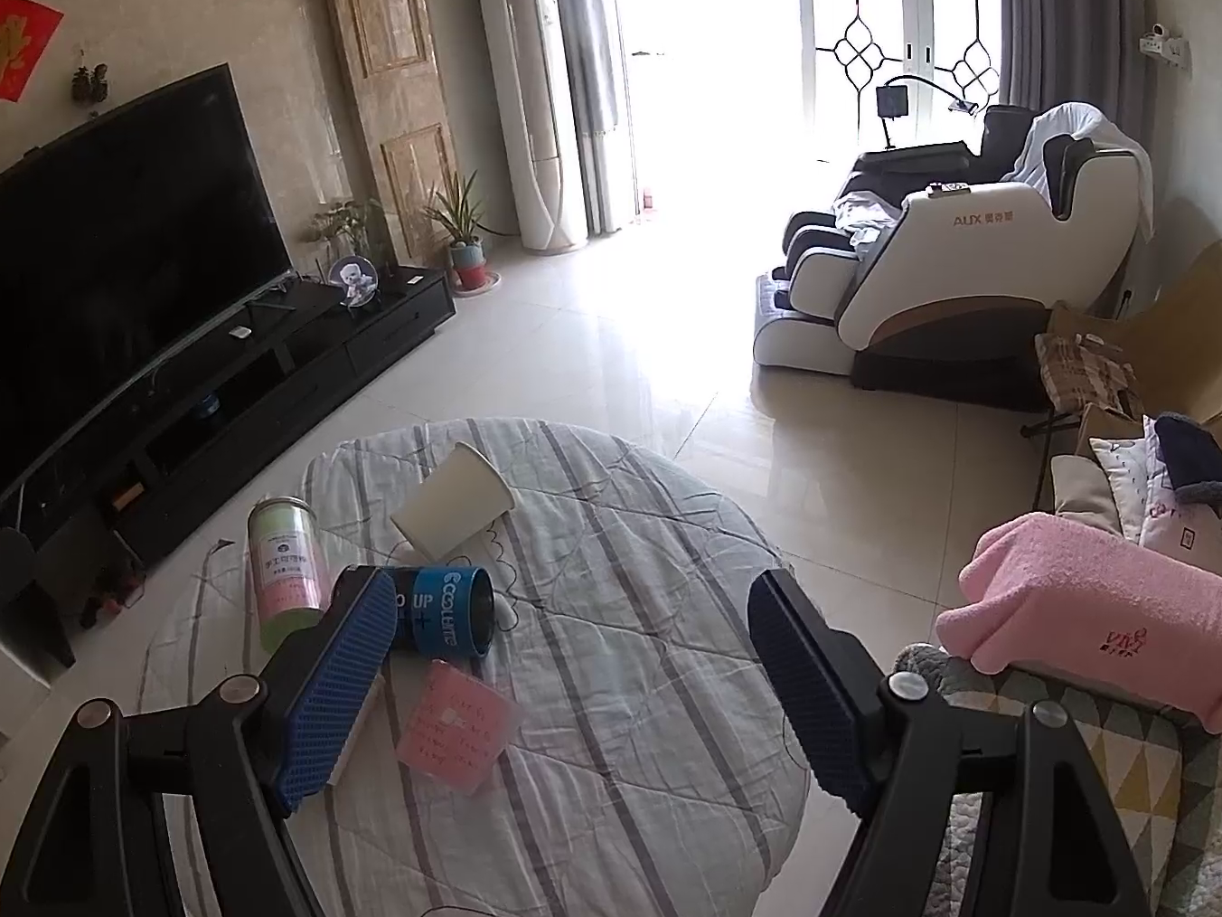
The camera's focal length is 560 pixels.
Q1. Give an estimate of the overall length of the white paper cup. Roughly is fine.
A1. approximately 9 centimetres

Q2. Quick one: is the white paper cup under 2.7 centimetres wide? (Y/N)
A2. N

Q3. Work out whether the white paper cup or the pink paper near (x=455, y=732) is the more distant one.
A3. the white paper cup

